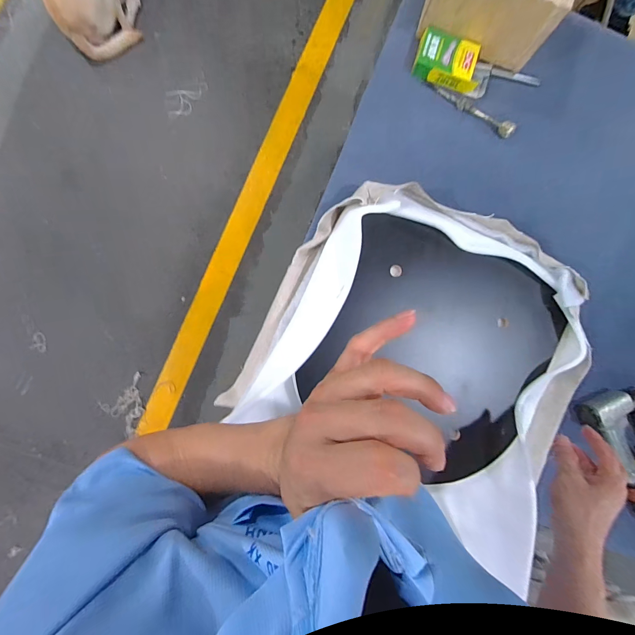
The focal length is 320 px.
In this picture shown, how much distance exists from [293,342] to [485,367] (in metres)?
0.35

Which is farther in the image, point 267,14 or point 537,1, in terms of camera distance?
point 267,14

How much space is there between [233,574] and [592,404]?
72.4 centimetres

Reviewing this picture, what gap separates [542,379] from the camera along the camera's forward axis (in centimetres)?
59.5

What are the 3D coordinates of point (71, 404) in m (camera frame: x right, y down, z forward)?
(-1.023, 0.359, 1.336)

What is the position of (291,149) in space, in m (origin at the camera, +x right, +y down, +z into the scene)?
(-0.114, -0.733, 1.399)

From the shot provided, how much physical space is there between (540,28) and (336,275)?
561 mm

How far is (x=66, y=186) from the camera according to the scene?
4.475 ft

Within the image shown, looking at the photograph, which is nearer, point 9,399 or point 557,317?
point 557,317

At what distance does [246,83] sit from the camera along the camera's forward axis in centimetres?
137.7

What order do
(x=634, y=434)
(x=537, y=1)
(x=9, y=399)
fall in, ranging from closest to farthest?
(x=537, y=1) < (x=634, y=434) < (x=9, y=399)

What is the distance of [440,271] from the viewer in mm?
589

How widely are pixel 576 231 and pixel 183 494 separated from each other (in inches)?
56.25

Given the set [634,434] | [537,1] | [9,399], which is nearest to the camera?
[537,1]

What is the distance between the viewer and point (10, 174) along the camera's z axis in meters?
1.34

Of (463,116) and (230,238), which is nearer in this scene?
(463,116)

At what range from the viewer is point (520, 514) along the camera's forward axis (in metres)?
0.55

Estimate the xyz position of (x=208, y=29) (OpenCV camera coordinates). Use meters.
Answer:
(-0.467, -1.229, 1.372)

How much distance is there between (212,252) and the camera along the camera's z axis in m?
1.39

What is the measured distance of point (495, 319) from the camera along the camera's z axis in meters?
0.60

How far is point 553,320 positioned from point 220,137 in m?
1.40

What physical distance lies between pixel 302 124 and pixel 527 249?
45.75 inches

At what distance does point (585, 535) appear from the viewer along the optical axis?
1.294ft
